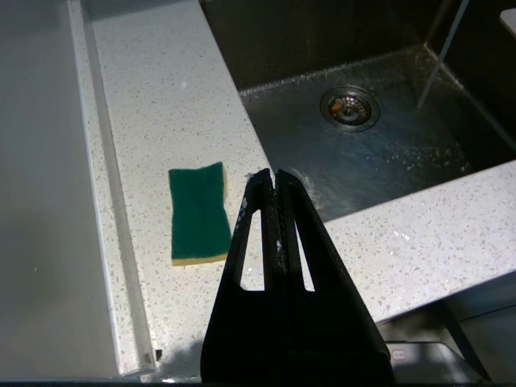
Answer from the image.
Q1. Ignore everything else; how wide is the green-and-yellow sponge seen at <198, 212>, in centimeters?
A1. 5.3

